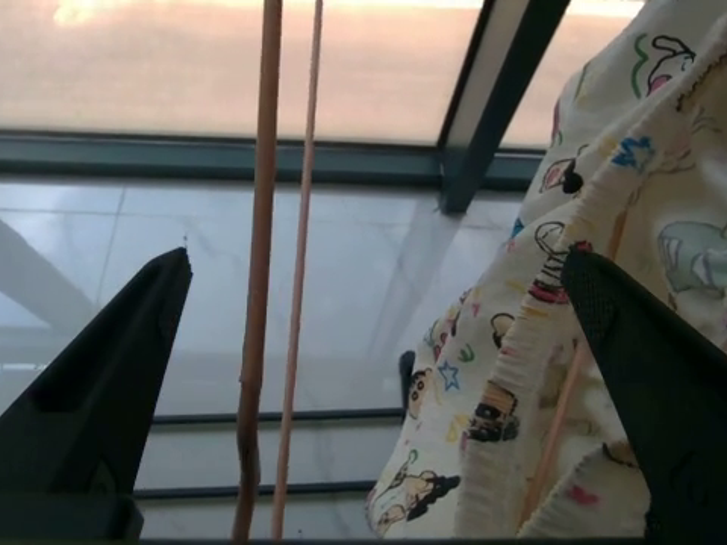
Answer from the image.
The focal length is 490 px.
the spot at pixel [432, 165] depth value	42.5 inches
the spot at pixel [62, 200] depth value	39.3 inches
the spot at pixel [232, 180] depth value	41.5 inches
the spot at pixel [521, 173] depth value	43.3 inches
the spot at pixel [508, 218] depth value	42.4 inches
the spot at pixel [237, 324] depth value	37.4 inches
